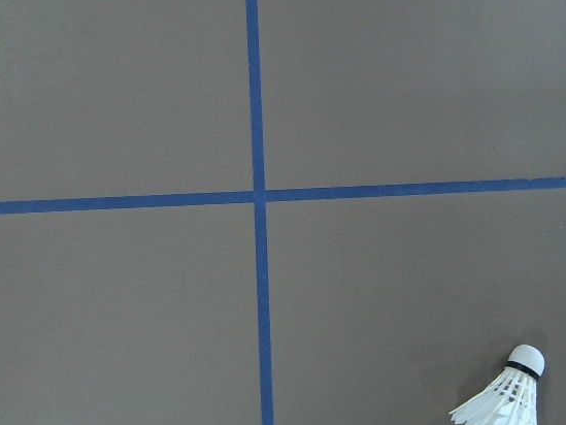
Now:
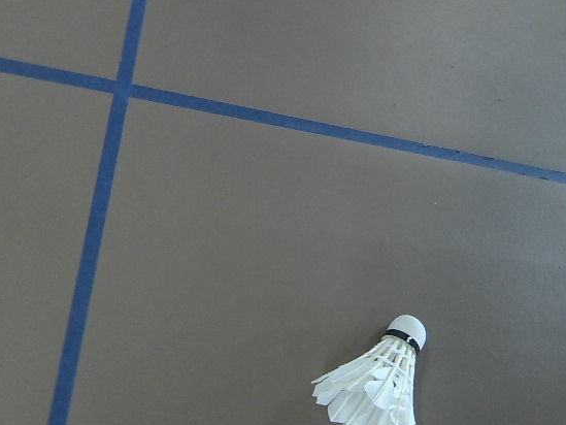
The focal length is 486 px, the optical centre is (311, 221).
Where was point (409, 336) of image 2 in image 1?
[529, 368]
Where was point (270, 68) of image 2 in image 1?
[374, 144]
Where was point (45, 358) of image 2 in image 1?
[251, 413]
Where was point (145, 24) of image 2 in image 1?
[265, 134]
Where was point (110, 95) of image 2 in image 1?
[252, 204]
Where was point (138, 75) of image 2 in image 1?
[269, 181]
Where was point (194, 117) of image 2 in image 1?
[319, 206]
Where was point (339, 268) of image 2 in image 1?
[461, 310]
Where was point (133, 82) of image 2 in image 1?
[266, 188]
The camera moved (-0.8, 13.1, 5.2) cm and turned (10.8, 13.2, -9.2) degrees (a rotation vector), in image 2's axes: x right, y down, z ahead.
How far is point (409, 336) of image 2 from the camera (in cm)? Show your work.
Same point in image 1: (529, 368)
Lens distortion: small
With the camera's turn undone = (529, 368) rotated by (-10.8, -13.2, 9.2) degrees = (384, 486)
Disparity in y = 486 − 336 = 150 px
Pixels from centre = 486 − 221 = 265 px
Depth = (focal length × move down − pixels from centre × move ahead) / disparity = (486 × 13.1 − 265 × 5.2) / 150 = (6366.6 − 1378) / 150 = 4988.6 / 150 = 33.3 cm
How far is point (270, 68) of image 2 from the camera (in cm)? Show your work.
Same point in image 1: (374, 144)
Lens distortion: small
With the camera's turn undone = (374, 144) rotated by (-10.8, -13.2, 9.2) degrees = (266, 238)
Disparity in y = 238 − 68 = 170 px
Pixels from centre = 238 − 221 = 17 px
Depth = (focal length × move down − pixels from centre × move ahead) / disparity = (486 × 13.1 − 17 × 5.2) / 170 = (6366.6 − 88.4) / 170 = 6278.2 / 170 = 36.9 cm
